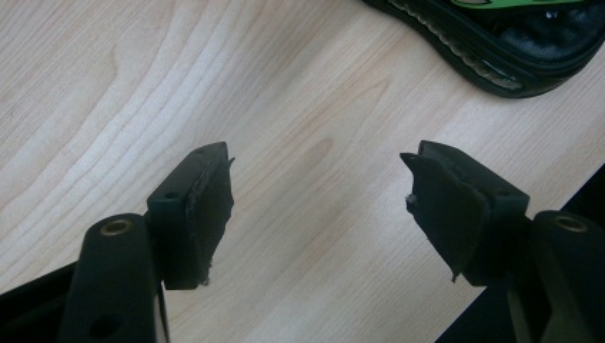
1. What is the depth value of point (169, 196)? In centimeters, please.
About 7.4 cm.
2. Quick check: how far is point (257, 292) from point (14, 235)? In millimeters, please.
Roughly 151 mm in a straight line.
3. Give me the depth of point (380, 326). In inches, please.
7.2 in from the camera.
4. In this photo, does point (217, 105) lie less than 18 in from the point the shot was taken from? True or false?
True.
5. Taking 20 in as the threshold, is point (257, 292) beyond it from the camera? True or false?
False.
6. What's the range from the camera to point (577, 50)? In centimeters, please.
Somewhere near 14.8 cm.
